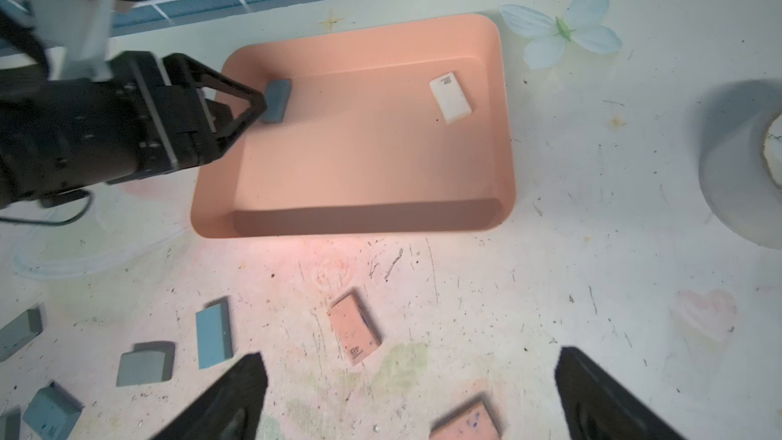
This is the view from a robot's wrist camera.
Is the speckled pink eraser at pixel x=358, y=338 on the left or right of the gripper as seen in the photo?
Left
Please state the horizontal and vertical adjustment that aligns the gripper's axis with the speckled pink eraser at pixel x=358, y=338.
Left 0.036 m; down 0.119 m
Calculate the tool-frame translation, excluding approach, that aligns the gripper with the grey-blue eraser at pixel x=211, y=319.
Left 0.169 m; down 0.128 m
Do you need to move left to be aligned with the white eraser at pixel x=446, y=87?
No
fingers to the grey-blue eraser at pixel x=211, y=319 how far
0.247 m
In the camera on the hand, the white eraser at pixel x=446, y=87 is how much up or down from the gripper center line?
Up 0.036 m
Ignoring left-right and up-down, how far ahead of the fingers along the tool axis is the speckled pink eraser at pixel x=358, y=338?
0.103 m
